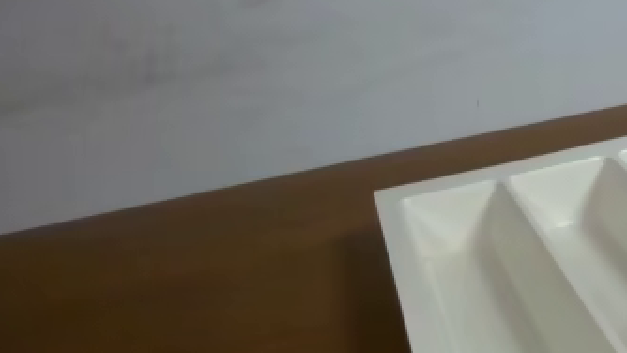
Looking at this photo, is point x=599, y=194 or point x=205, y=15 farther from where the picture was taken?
point x=205, y=15
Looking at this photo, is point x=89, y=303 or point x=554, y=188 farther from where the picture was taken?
point x=89, y=303
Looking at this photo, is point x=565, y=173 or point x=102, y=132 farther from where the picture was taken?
point x=102, y=132
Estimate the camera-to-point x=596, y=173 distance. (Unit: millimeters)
around 416 millimetres
